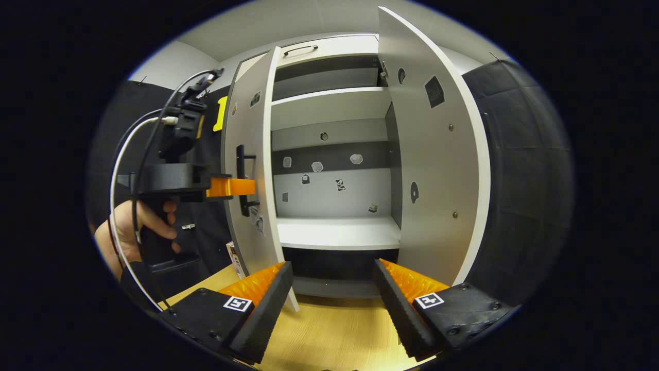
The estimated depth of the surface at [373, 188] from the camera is 63.3 cm.
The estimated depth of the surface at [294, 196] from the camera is 69.9 cm.
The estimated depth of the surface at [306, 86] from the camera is 55.2 cm.
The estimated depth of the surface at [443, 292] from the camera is 6.1 cm.
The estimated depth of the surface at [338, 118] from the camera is 59.5 cm.
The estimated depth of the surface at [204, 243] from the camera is 77.9 cm.
